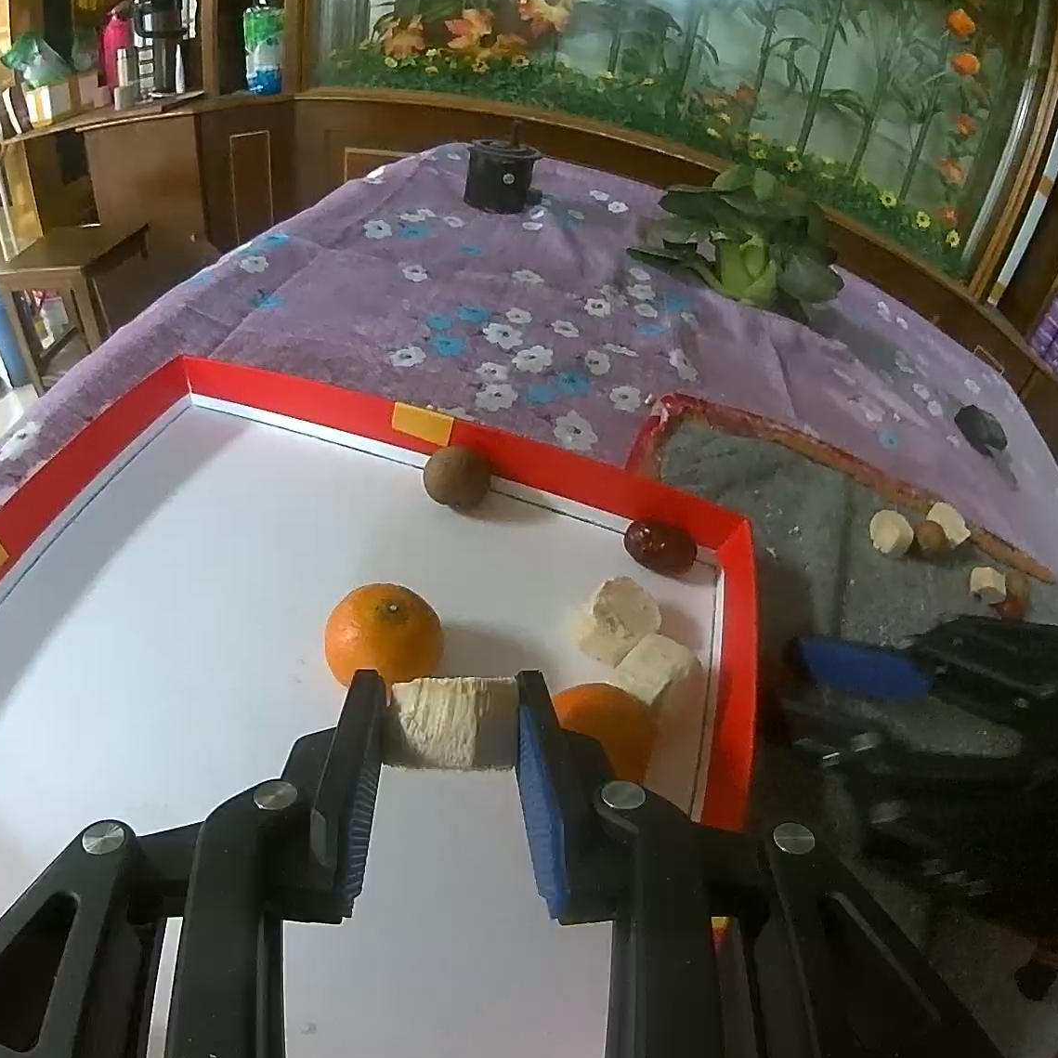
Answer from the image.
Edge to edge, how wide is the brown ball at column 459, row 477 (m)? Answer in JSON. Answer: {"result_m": 0.026}
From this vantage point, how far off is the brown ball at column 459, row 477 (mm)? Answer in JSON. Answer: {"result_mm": 208}
